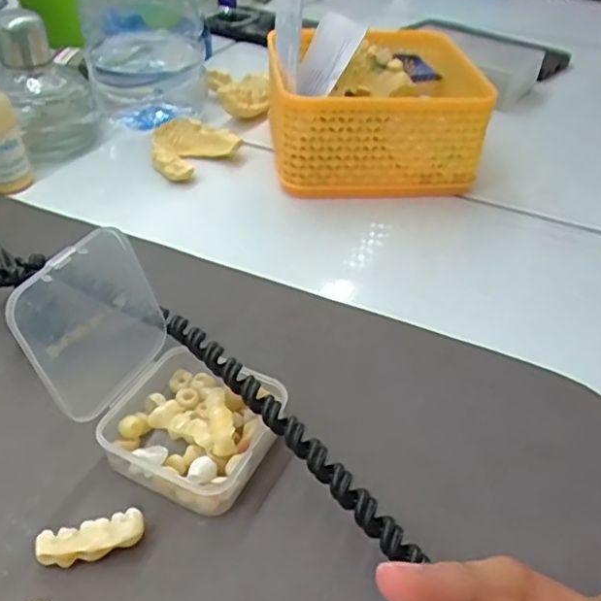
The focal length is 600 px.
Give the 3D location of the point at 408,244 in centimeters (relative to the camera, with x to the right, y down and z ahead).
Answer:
(7.1, -3.7, 39.5)

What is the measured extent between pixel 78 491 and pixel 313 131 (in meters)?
0.233

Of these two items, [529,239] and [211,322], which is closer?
[211,322]

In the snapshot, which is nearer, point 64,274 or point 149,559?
point 149,559

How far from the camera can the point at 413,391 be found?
0.255 meters

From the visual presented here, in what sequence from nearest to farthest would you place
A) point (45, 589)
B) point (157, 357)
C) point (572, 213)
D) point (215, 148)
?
point (45, 589)
point (157, 357)
point (215, 148)
point (572, 213)

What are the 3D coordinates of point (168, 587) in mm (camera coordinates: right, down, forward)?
(-41, 90, 189)

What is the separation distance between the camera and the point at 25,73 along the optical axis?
1.287ft

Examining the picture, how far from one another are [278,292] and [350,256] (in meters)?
0.126

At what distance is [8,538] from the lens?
0.653ft

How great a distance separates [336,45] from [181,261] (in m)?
0.166

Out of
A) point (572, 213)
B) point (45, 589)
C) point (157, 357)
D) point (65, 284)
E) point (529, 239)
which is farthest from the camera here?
point (572, 213)

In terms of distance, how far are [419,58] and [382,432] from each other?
12.57 inches

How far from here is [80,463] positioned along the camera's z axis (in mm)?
220

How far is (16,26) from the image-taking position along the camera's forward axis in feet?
1.206

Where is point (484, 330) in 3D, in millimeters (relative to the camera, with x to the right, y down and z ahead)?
(122, 20, 400)

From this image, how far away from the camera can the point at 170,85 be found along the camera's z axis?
1.506 ft

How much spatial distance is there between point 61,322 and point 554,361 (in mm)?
293

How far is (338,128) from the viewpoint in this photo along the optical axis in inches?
13.88

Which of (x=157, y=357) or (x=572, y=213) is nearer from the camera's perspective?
(x=157, y=357)

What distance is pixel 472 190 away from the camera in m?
0.400

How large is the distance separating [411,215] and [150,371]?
21.1 cm

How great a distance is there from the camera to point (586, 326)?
14.47 inches
